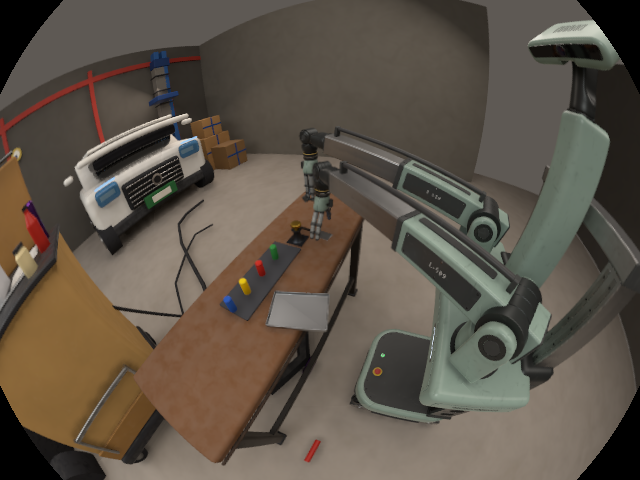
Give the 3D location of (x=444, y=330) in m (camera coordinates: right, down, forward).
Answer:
(0.280, 0.203, 0.389)

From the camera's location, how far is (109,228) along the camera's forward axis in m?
1.908

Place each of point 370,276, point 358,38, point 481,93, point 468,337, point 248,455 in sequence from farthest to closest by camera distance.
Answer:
point 358,38 → point 481,93 → point 370,276 → point 248,455 → point 468,337

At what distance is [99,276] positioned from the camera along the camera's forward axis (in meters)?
1.766

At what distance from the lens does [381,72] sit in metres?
2.850

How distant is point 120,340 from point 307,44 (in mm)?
4944

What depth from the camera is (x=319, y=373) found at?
3.722 feet

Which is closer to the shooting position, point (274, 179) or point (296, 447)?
point (296, 447)

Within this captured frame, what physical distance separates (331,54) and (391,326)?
4.432 m

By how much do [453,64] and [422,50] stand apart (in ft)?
1.908

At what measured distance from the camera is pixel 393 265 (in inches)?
71.79

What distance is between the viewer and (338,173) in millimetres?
607

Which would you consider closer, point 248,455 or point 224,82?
point 248,455

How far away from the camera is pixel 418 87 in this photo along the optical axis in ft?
9.044

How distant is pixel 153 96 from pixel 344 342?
6140mm

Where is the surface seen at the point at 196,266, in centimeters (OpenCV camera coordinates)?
(-127.4, 27.3, 191.9)

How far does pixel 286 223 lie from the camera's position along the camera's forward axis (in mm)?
994

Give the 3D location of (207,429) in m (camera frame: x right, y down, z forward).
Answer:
(-0.280, 0.472, 0.322)

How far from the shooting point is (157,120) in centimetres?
237.4

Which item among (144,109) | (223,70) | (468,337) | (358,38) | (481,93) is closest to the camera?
(468,337)

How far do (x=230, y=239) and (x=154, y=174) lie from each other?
1.777m

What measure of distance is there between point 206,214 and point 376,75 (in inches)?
146.60

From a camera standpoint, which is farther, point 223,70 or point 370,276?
point 223,70
